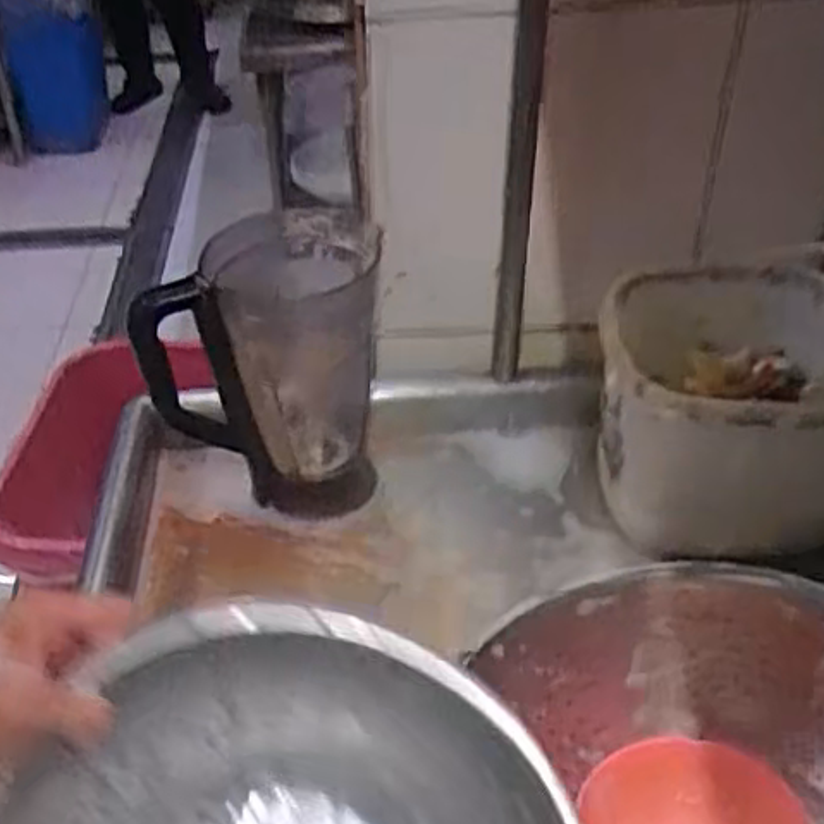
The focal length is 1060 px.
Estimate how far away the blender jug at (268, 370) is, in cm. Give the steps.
Edges: (292, 208), (292, 516)
True span ≈ 27.8 cm
Apparent span = 516 - 208 = 308 px
Depth = focal length × true span / apparent span = 1060 × 27.8 / 308 = 95.7 cm
